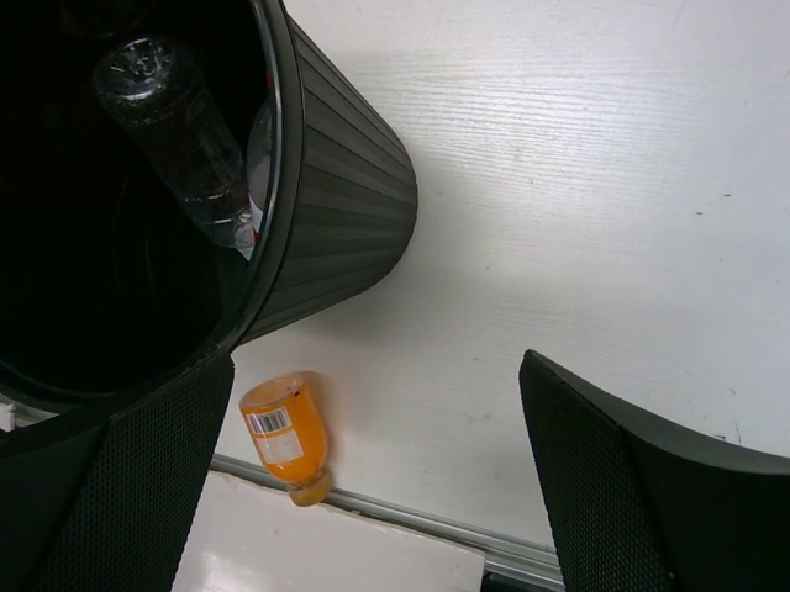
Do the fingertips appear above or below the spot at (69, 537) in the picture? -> above
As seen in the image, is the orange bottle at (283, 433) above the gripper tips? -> no
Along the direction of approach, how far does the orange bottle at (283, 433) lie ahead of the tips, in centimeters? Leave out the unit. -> 9.6
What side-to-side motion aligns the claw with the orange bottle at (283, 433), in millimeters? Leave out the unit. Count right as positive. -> -92
